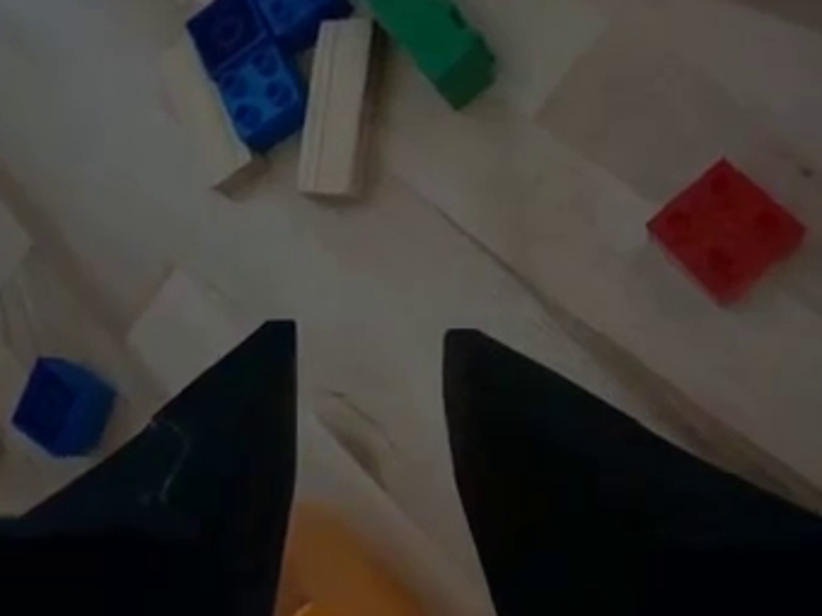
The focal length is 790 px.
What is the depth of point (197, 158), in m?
0.358
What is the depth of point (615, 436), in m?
0.072
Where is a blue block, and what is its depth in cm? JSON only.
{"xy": [68, 397], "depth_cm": 33.6}
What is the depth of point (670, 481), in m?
0.064
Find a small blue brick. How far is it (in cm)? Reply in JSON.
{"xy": [262, 93], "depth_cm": 32.3}
